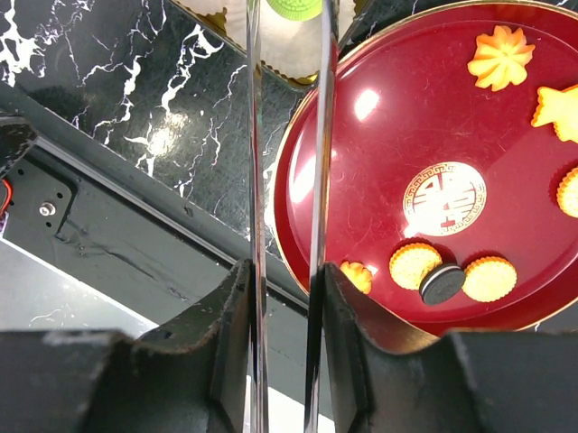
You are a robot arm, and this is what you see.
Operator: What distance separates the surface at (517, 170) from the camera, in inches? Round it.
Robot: 12 inches.
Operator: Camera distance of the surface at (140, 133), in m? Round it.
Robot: It's about 0.32 meters away.
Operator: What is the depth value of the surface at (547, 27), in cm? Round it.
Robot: I'd say 24 centimeters.
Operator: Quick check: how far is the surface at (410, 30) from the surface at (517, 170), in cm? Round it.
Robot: About 15 centimeters, straight-line.
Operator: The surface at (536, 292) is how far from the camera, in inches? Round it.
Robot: 14 inches from the camera.
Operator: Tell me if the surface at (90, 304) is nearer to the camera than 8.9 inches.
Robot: No
